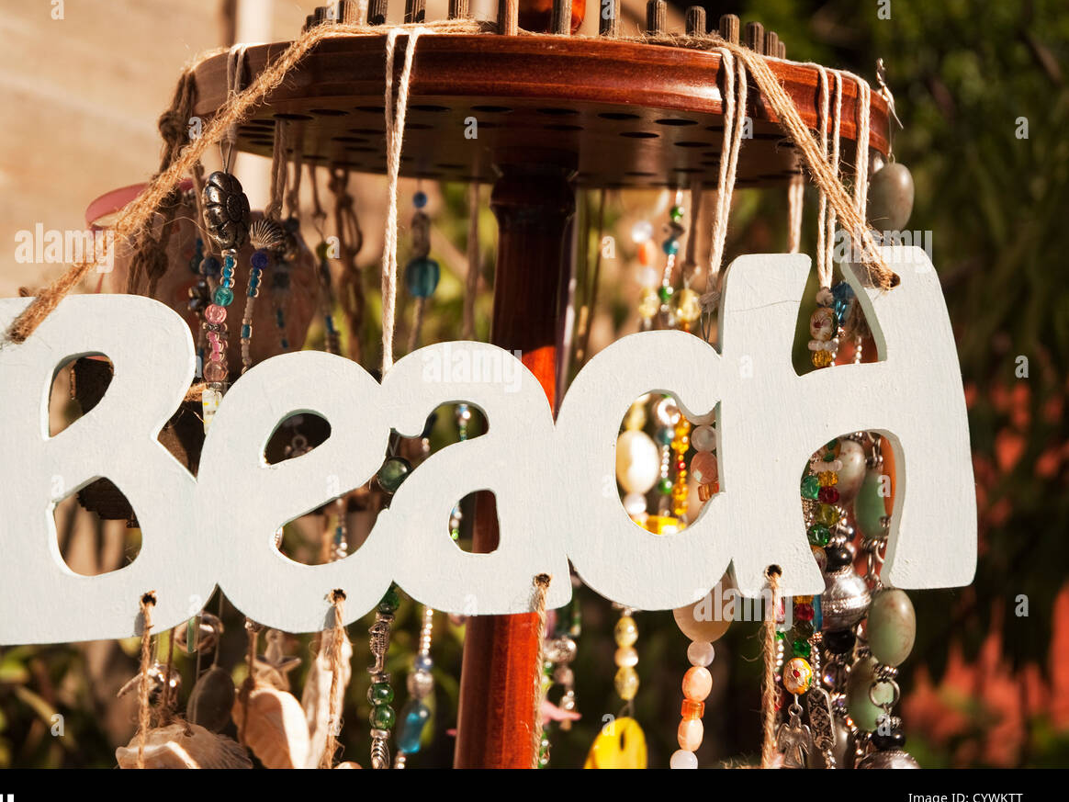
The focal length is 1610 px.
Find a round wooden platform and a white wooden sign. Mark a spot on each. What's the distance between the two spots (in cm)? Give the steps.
Round wooden platform: at (530, 109), depth: about 46.6 cm
White wooden sign: at (502, 463), depth: about 46.6 cm
Difference across the image: about 10.3 cm
Depth difference = 46.6 - 46.6 = 0.0 cm
Total distance = sqrt(difference across the image^2 + depth difference^2) = sqrt(10.3^2 + 0.0^2) = 10.3 cm
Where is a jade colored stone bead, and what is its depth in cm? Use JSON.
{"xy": [891, 626], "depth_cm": 51.1}
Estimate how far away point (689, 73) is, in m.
0.453
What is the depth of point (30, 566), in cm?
45.9
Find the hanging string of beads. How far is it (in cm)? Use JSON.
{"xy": [380, 681], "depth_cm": 53.1}
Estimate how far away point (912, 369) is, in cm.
47.6
